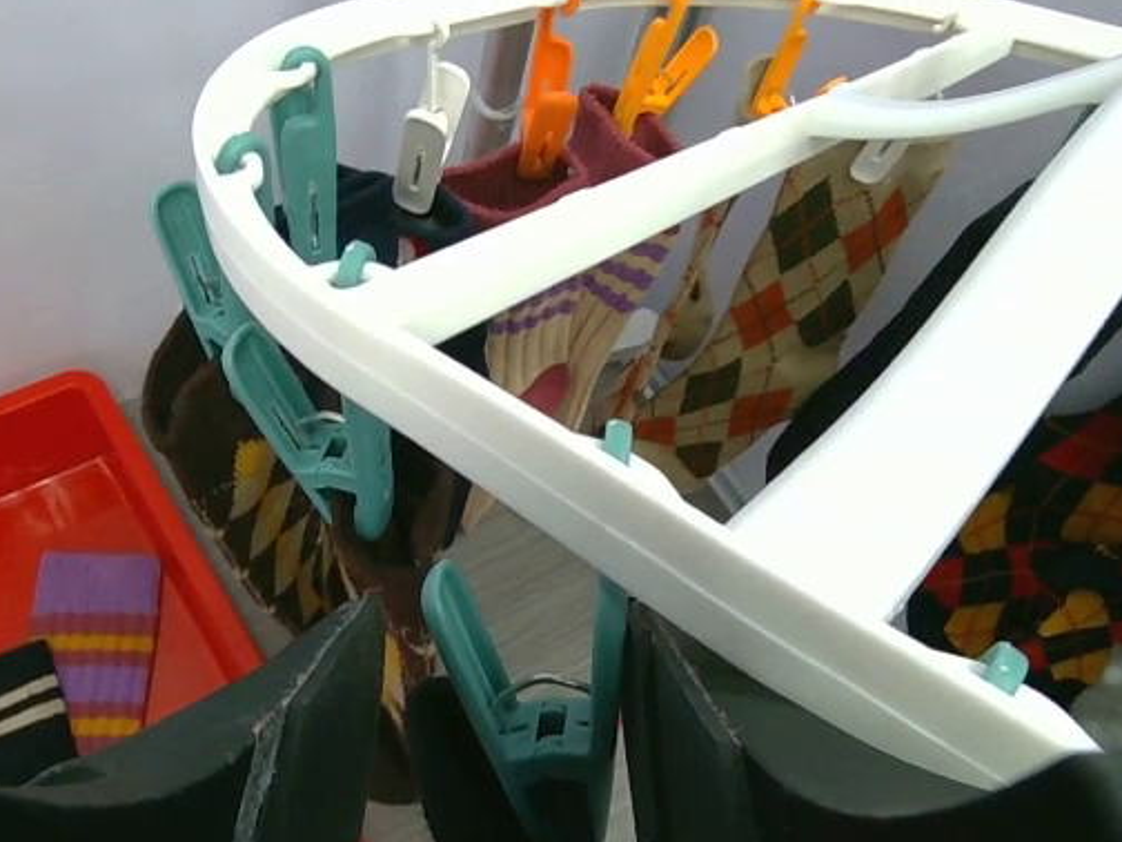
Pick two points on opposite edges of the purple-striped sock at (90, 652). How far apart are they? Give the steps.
Actual span ~ 6.0 cm
Edges: (51, 649), (153, 658)
Apparent span = sqrt((153 - 51)**2 + (658 - 649)**2) = 102 px
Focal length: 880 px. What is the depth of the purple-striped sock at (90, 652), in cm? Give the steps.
Depth = focal length * actual span / apparent span = 880 * 6.0 / 102 = 51.8 cm
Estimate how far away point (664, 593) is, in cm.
11.1
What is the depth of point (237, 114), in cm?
17.8
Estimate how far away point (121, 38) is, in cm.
41.5
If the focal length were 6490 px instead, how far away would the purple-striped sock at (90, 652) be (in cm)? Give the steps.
Depth = focal length * actual span / apparent span = 6490 * 6.0 / 102 = 381.8 cm
